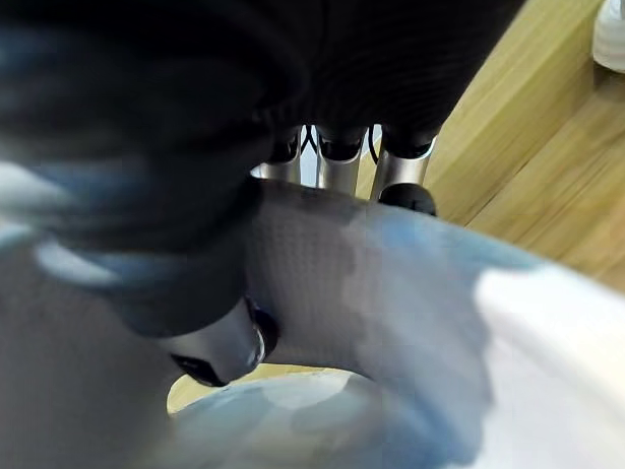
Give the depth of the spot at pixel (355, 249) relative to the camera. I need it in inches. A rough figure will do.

3in

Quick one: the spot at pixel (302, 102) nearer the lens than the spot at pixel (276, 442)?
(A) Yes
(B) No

A

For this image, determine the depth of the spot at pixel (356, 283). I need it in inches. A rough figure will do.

3in

